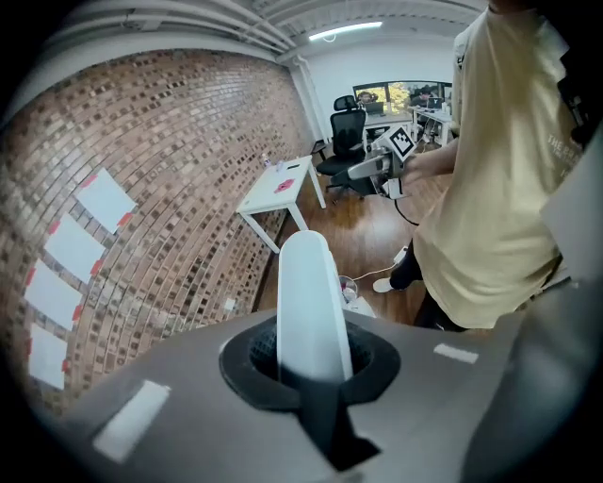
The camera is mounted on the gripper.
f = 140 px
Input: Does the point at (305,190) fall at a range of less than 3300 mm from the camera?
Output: yep
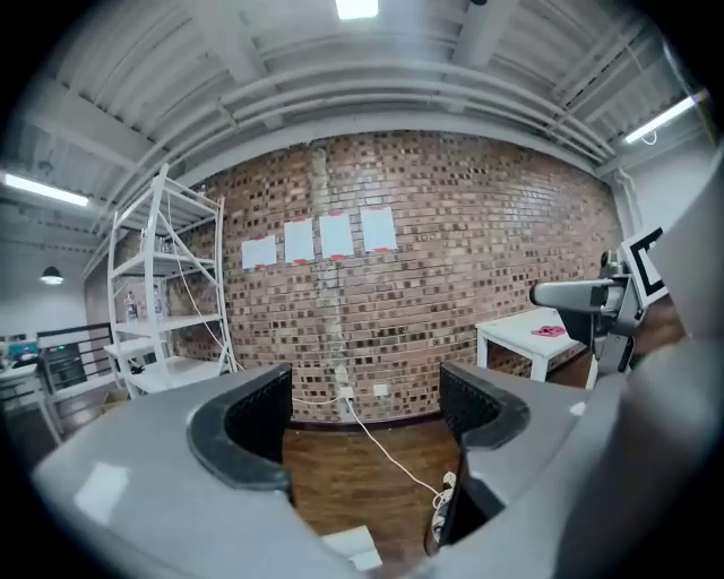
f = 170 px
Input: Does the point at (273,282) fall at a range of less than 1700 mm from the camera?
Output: yep
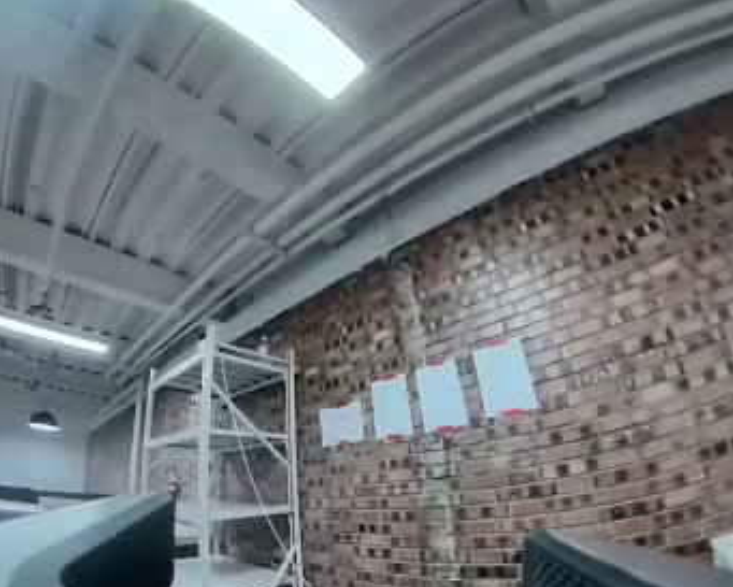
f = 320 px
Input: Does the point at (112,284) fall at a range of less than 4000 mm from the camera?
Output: yep
